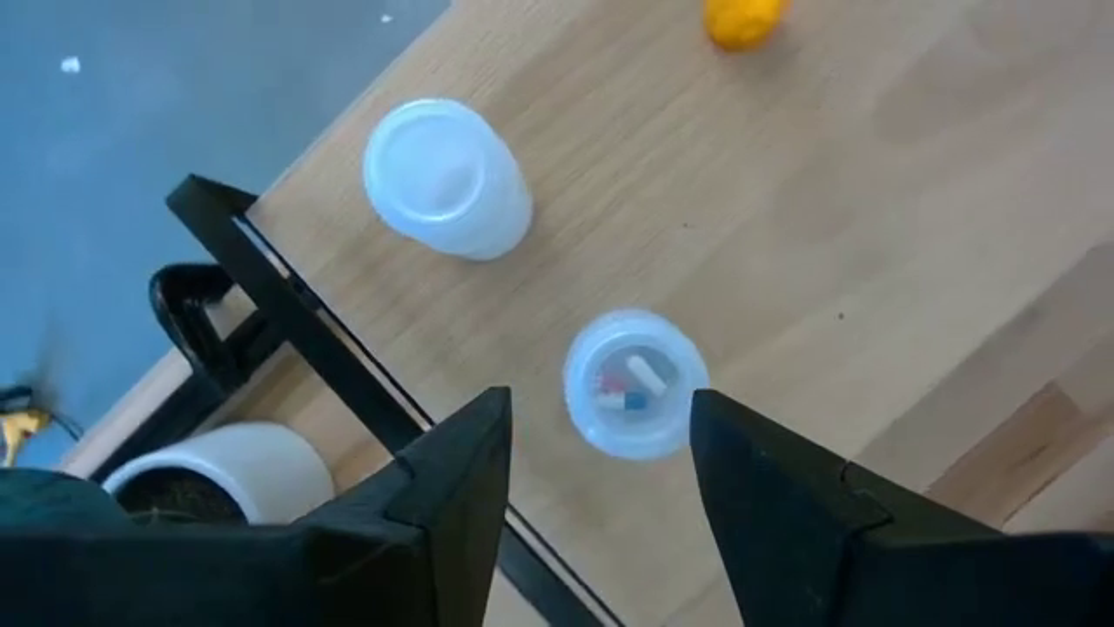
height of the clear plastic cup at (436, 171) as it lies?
Its top is 63 mm up.

